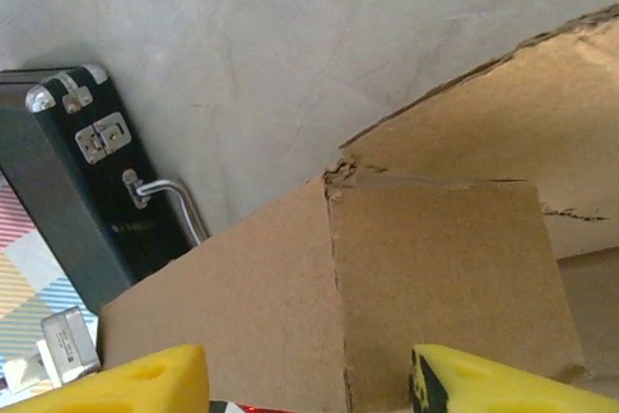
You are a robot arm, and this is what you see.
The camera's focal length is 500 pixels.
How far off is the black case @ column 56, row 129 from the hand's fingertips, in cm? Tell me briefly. Estimated at 33.3 cm.
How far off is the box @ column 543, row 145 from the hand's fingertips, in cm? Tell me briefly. Estimated at 6.8 cm.
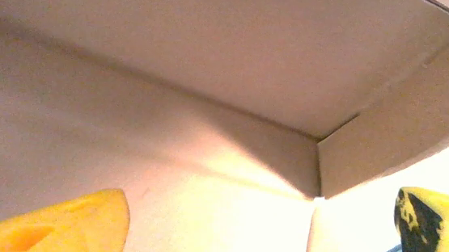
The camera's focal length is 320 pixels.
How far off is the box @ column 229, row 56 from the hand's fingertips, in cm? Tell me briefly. Estimated at 12.4 cm.
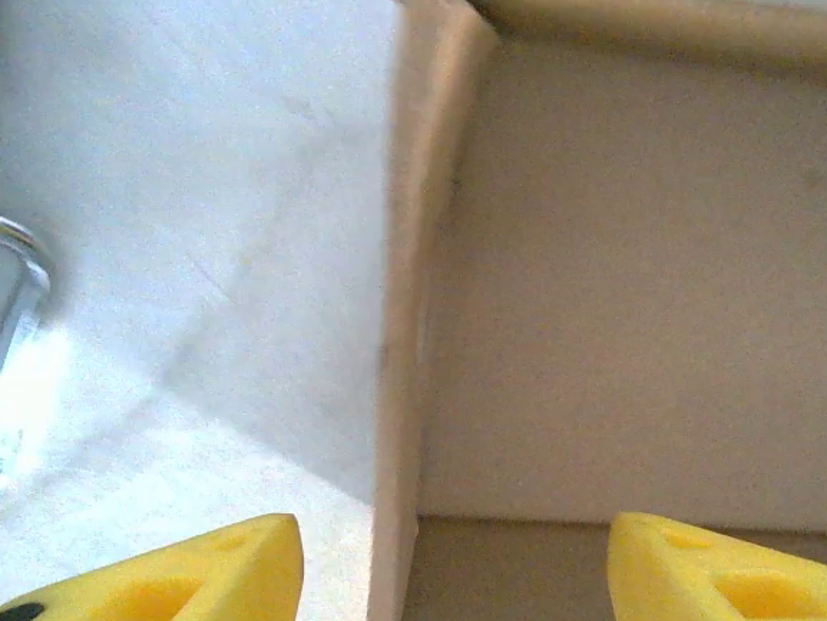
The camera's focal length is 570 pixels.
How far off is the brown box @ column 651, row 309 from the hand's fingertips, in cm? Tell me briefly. Estimated at 13.0 cm.
